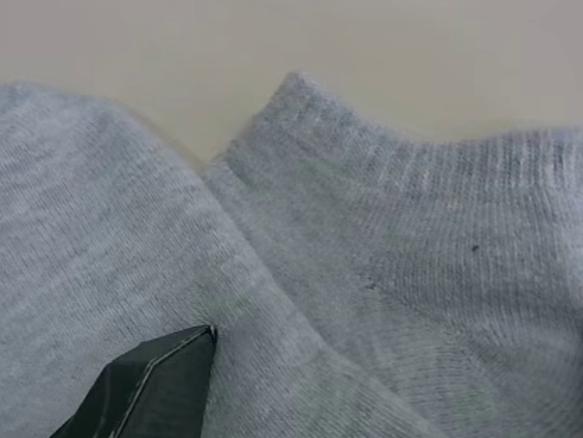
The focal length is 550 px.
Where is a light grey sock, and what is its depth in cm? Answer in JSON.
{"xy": [440, 262], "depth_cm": 9.9}
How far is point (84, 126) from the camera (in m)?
0.123
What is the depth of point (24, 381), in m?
0.096
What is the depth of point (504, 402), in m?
0.090
